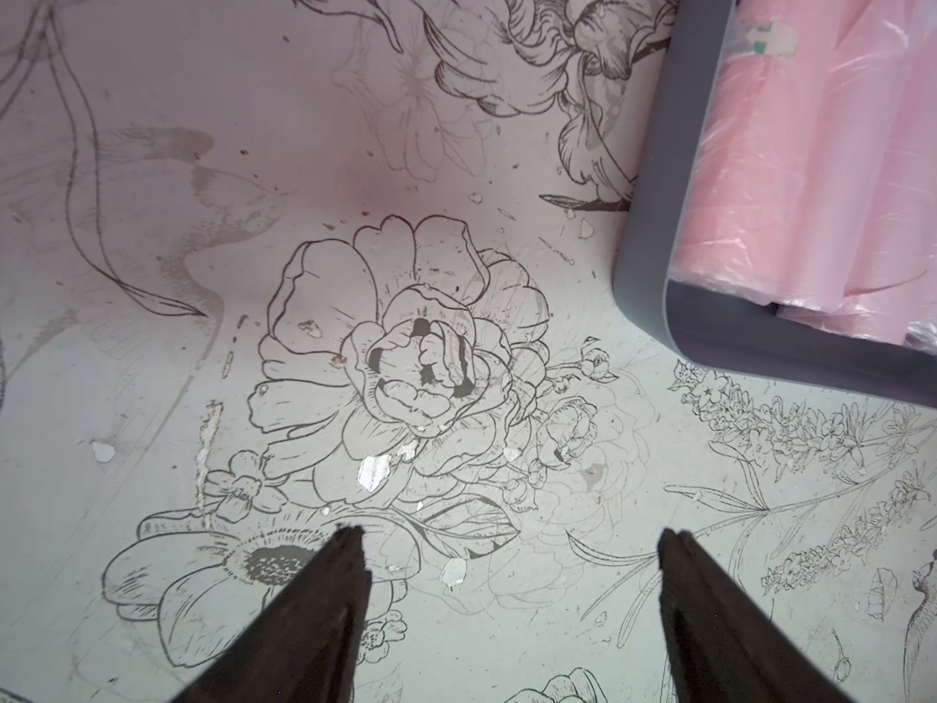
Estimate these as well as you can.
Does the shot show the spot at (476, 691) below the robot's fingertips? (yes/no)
yes

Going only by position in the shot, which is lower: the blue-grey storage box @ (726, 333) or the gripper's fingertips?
the gripper's fingertips

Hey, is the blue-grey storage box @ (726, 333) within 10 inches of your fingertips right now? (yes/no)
yes

